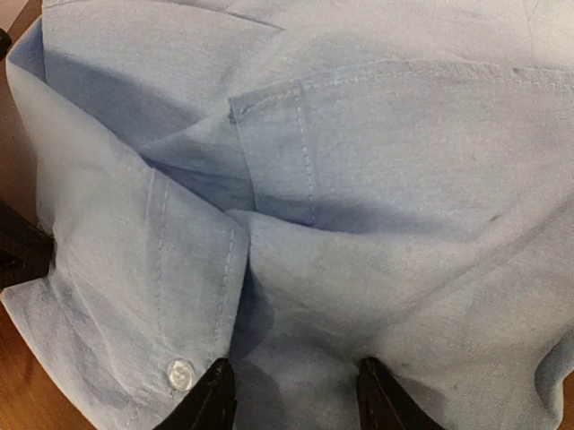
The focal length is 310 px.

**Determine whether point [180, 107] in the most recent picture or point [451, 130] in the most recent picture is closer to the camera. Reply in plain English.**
The nearer one is point [451, 130] in the most recent picture.

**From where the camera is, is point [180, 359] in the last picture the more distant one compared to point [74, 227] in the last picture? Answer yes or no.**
No.

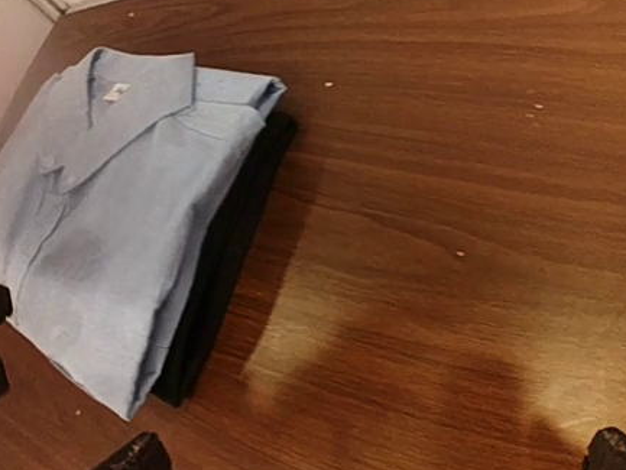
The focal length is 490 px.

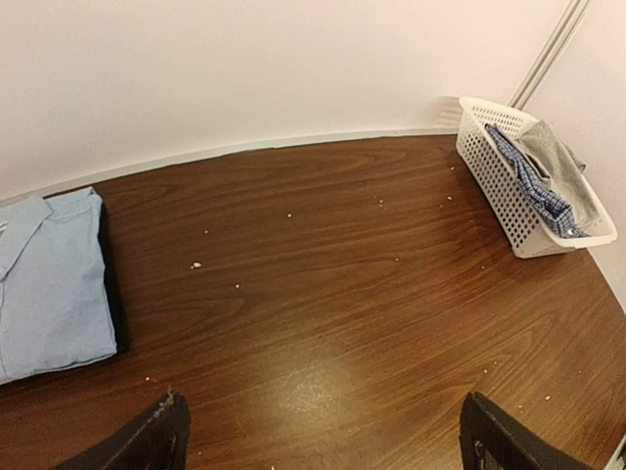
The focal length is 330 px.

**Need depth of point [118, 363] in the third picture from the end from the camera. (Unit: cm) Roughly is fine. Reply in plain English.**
11 cm, roughly.

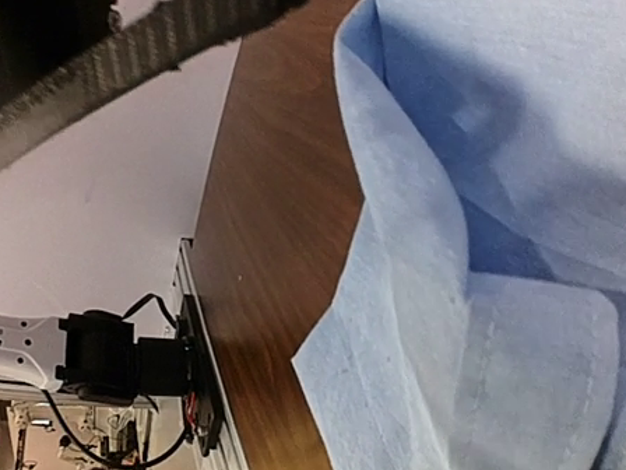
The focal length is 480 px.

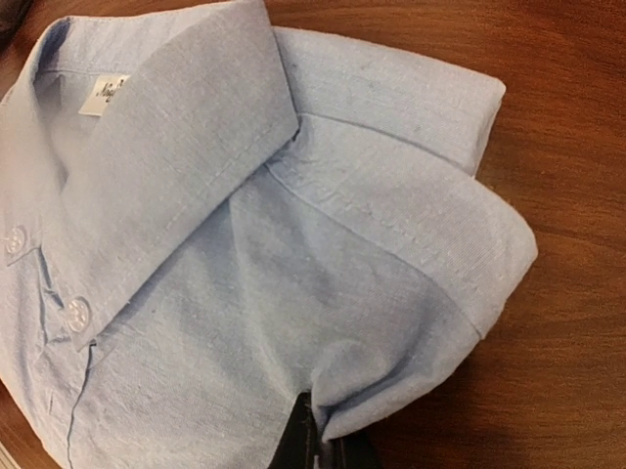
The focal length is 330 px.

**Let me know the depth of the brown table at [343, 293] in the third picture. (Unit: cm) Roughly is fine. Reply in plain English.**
Somewhere near 39 cm.

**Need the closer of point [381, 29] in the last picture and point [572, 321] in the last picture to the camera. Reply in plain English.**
I'd say point [572, 321] in the last picture.

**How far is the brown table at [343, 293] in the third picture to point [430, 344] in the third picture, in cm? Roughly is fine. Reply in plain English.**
Close to 13 cm.

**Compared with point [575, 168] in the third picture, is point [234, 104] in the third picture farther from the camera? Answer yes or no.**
No.

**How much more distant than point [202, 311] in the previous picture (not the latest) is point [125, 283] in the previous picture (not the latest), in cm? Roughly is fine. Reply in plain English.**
My estimate is 13 cm.

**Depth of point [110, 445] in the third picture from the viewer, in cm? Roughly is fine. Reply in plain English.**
The camera is 6 cm from point [110, 445] in the third picture.

